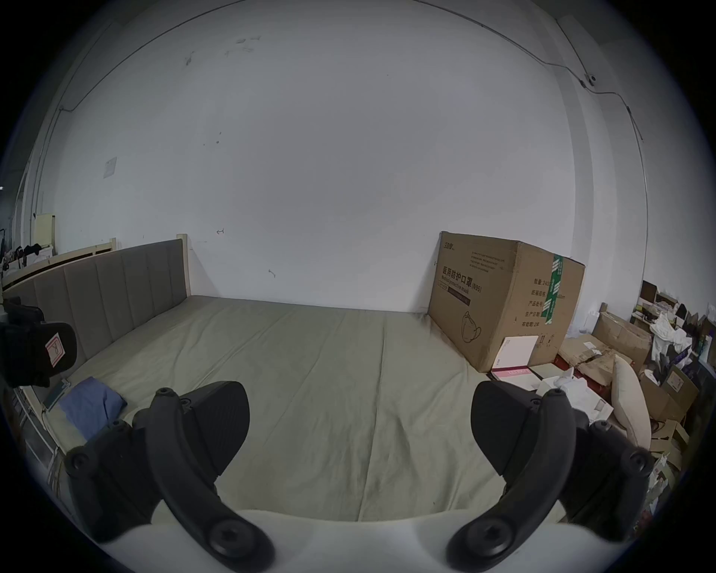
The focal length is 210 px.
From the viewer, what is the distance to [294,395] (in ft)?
1.650

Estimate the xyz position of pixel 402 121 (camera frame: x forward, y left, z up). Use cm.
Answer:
(90.4, -24.0, 89.8)

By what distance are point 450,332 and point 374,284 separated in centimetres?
47.2

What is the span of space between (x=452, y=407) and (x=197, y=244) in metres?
1.446

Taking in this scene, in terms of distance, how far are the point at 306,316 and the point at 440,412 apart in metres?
0.727

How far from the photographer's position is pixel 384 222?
3.512ft

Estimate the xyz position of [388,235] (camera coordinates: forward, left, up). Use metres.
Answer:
(1.091, -0.161, 0.271)

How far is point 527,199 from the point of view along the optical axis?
1038mm

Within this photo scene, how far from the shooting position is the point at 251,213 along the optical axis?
997mm

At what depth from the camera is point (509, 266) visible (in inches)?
23.20

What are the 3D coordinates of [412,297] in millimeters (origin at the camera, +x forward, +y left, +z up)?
(1197, -316, -63)

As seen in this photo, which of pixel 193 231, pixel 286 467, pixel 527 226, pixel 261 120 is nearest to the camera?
pixel 286 467

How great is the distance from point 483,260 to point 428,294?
492 millimetres

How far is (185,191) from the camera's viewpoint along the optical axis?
0.914 metres

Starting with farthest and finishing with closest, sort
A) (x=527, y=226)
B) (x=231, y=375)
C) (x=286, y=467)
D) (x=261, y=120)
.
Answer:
(x=527, y=226) > (x=261, y=120) > (x=231, y=375) > (x=286, y=467)

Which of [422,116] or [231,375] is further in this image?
[422,116]

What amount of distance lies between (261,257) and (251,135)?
700 mm

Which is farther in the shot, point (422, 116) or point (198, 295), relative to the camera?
point (198, 295)

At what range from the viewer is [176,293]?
2.980 feet

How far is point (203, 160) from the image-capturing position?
2.881ft

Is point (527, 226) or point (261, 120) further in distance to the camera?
point (527, 226)

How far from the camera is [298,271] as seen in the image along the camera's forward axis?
1.103m

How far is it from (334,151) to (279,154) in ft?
0.964
